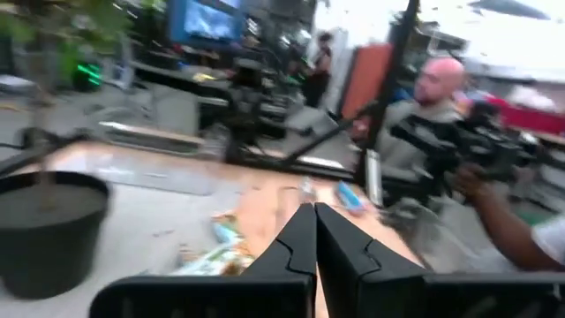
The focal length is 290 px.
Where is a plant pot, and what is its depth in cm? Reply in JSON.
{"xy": [48, 238], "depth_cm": 25.6}
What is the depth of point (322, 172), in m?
0.80
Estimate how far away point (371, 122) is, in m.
0.76
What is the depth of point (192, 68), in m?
1.29
